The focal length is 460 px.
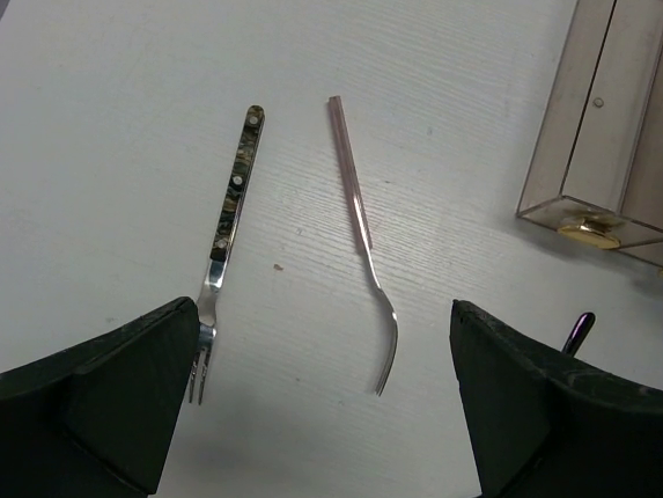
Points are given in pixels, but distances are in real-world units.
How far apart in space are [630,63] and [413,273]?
0.249 m

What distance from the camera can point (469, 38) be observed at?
1.165 ft

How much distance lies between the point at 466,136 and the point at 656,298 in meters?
0.192

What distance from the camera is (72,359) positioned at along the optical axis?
9.2 centimetres

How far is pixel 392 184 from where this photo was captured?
33.7 centimetres

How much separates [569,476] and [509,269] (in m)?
0.283

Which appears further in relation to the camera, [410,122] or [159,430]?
[410,122]

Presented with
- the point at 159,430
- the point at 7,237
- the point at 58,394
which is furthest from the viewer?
the point at 7,237

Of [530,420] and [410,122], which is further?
[410,122]

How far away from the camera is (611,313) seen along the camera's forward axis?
1.105 feet

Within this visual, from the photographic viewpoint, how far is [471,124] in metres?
0.347

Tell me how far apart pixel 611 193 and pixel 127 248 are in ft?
1.192

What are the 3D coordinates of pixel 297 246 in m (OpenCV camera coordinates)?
(-0.024, -0.002, 0.326)

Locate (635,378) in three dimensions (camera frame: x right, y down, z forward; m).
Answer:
(0.229, 0.097, 0.332)

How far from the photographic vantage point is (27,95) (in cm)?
32.7

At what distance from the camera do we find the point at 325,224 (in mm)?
330

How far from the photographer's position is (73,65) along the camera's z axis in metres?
0.332

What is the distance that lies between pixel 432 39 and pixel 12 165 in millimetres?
321

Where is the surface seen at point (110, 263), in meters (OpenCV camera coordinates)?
(-0.154, 0.010, 0.316)

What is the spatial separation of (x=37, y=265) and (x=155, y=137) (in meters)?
0.120

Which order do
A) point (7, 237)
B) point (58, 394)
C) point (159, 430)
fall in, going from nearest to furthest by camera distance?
point (58, 394) < point (159, 430) < point (7, 237)

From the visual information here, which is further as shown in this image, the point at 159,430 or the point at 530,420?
the point at 159,430

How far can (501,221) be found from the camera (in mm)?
339
